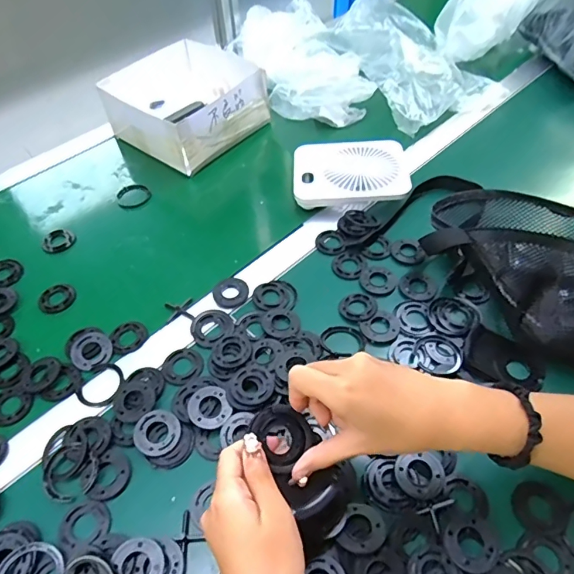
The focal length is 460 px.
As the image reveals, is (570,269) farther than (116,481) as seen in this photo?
Yes

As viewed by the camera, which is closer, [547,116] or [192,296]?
[192,296]

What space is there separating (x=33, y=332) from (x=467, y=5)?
3.061 feet

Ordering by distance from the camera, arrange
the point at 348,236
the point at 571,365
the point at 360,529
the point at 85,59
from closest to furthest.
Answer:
1. the point at 360,529
2. the point at 571,365
3. the point at 348,236
4. the point at 85,59

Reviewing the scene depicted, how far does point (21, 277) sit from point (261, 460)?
0.441 meters

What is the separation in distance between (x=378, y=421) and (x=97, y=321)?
371 millimetres

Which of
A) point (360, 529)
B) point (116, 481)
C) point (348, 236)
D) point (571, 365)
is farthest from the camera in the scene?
point (348, 236)

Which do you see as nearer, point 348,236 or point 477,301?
point 477,301

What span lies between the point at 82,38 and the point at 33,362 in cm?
138.3

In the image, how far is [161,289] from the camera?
574 millimetres

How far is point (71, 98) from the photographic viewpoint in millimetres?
1585

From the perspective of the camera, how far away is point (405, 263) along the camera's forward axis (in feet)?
1.922

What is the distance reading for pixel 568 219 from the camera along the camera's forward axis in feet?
1.653

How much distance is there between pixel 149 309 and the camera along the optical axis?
1.823 ft

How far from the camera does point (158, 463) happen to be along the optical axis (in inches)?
17.26

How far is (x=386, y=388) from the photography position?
0.323m

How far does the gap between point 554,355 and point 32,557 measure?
529 mm

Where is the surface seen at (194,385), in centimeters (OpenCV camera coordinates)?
(-9.8, 10.4, 48.2)

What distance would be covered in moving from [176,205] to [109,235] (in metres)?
0.110

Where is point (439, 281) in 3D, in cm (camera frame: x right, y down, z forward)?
(18.7, -0.7, 56.0)

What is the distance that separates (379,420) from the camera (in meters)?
0.319

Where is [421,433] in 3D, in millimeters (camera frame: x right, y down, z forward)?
(97, 106, 330)

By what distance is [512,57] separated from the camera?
3.356 feet
